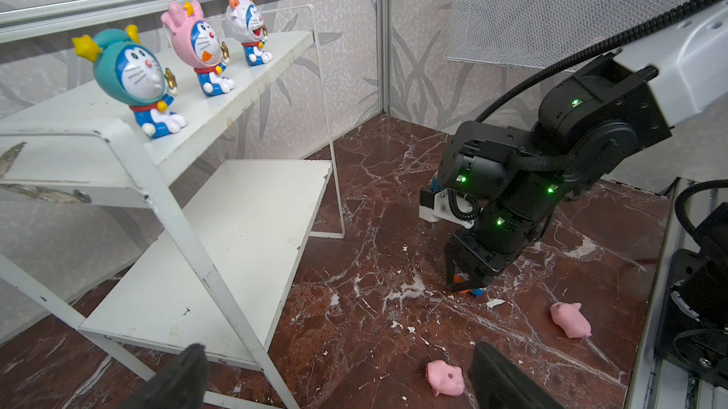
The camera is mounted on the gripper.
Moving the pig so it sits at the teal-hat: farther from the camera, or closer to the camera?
closer

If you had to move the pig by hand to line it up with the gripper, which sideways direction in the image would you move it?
left

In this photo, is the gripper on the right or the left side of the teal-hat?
right

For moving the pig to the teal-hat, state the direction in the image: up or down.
up

